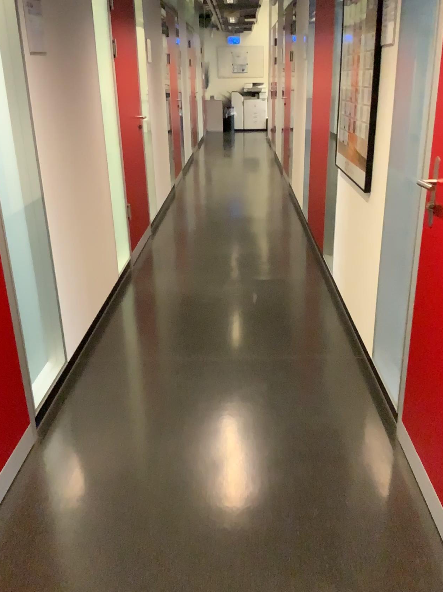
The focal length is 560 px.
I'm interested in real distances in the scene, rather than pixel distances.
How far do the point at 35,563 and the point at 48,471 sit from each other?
1.46 ft

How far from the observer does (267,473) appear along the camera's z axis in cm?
213

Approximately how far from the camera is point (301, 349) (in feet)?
10.1

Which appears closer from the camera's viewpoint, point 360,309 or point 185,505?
point 185,505

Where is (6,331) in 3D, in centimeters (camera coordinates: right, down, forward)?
(-78, 13, 206)

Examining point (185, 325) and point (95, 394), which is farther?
point (185, 325)

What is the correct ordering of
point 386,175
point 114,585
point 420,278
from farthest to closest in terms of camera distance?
point 386,175 > point 420,278 > point 114,585

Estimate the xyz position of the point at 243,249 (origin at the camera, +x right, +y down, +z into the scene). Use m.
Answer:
(0.19, -0.40, 4.87)

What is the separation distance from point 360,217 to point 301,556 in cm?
177

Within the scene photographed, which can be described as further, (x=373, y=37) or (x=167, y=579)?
(x=373, y=37)

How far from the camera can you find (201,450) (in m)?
2.27

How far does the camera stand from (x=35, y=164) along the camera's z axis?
2.42 meters

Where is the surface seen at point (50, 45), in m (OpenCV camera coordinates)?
(-0.78, -1.15, 2.60)

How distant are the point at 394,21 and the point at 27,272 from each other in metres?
1.87

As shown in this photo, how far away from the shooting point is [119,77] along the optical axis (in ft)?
13.1

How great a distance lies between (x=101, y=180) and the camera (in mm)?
3463

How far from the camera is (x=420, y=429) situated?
1843 millimetres

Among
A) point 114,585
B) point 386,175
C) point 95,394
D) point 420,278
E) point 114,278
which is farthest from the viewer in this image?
point 114,278

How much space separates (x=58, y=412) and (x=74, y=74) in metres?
1.74

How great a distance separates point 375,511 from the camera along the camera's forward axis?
1.93m

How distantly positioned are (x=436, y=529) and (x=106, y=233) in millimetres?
2579

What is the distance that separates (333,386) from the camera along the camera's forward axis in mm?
2704

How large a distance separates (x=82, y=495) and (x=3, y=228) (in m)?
1.01
